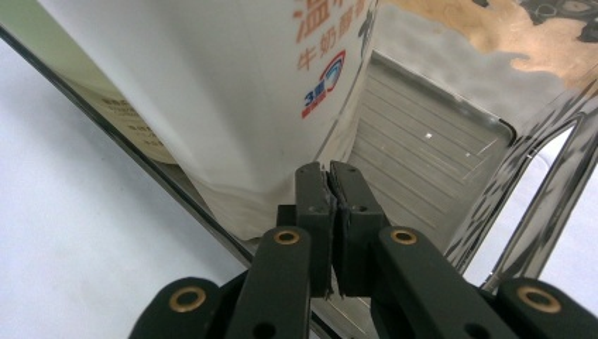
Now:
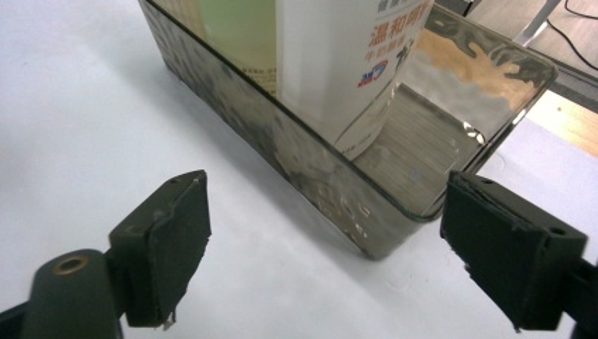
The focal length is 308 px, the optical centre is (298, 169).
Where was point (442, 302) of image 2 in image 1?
out of view
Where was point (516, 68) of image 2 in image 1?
[577, 24]
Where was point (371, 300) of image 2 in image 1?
out of view
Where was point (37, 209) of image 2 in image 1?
out of view
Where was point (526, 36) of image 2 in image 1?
out of view
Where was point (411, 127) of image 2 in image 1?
[406, 127]
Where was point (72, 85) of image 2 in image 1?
out of view
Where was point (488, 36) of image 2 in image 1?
out of view
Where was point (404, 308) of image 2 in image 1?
out of view
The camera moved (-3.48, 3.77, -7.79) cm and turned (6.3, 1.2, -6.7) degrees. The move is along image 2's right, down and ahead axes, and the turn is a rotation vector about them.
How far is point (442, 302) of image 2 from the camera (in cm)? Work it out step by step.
Same point in image 1: out of view, so can't triangulate
Depth by eye ≈ 18.8 cm
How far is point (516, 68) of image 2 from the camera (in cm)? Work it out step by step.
Same point in image 1: (577, 24)
Lens distortion: small
With the camera's turn undone = (577, 24) rotated by (-6.3, -1.2, 6.7) degrees = (567, 96)
Parallax in x = 567 - 516 = 51 px
Pixels from centre = 567 - 298 = 269 px
Depth = (focal length · move right - pixels from centre · move ahead) / parallax = (308 · (-3.48) - 269 · (-7.79)) / 51 = (-1071.84 - (-2095.51)) / 51 = 1023.67 / 51 = 20.1 cm
